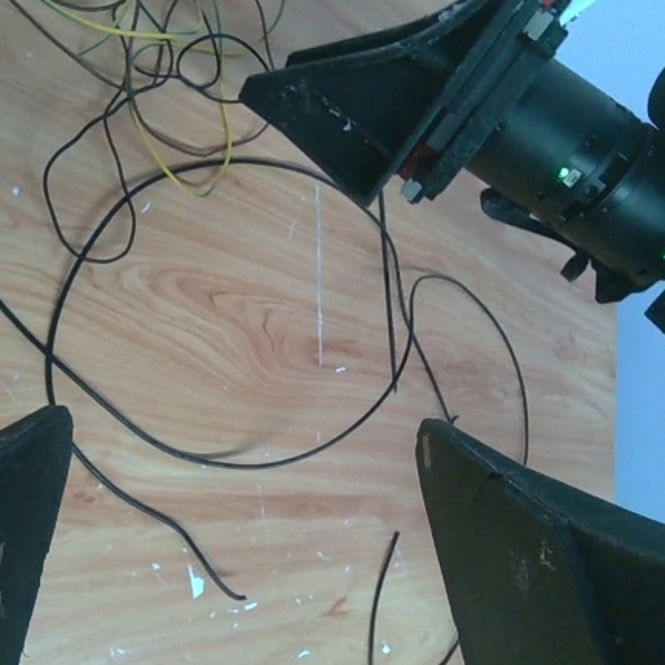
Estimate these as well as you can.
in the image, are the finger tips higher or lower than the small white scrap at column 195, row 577 higher
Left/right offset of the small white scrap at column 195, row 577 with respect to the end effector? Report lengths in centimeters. left by 2.5 centimeters
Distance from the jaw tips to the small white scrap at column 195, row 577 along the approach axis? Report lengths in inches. 1.0 inches
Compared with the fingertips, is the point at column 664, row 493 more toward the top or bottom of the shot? bottom
